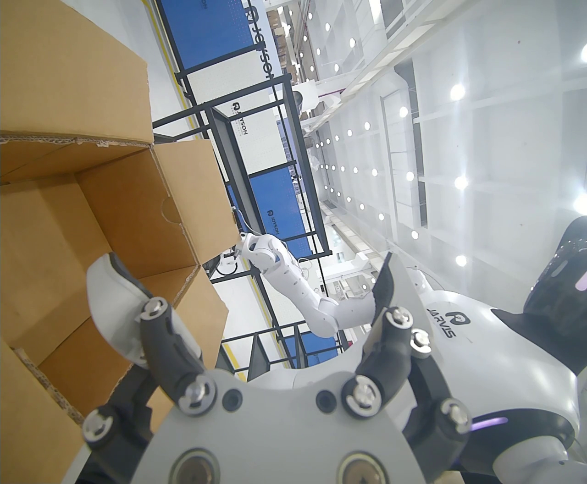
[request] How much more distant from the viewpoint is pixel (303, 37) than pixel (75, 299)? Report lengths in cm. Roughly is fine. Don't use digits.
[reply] four hundred eighty-five centimetres
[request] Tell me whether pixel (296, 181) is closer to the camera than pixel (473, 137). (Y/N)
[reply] Y
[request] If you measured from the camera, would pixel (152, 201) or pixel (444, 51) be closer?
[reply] pixel (152, 201)
